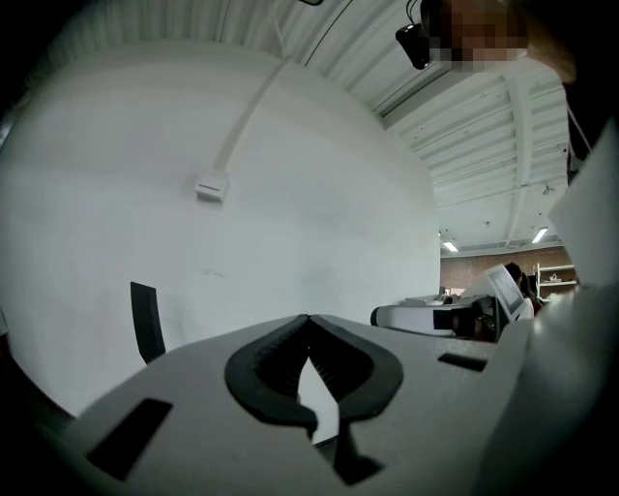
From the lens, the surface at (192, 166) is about 38.1 centimeters away.
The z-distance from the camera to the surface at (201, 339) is 34.9 centimeters.
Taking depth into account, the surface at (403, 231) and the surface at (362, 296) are 61.3 centimeters apart.
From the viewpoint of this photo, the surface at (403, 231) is 94.0 centimeters away.
